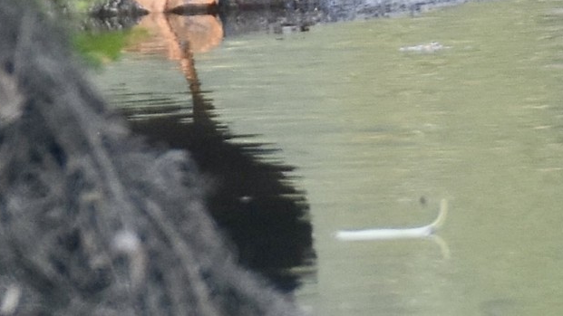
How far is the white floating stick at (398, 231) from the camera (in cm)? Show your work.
Edges: (335, 238), (448, 204)
Real size ≈ 21.6 cm
Size in the image = √((448 − 335)² + (238 − 204)²) = 118 px
Focal length ≈ 5240 px
Distance from the camera = focal length × real size ÷ size in the image = 5240 × 21.6 ÷ 118 = 959.2 cm
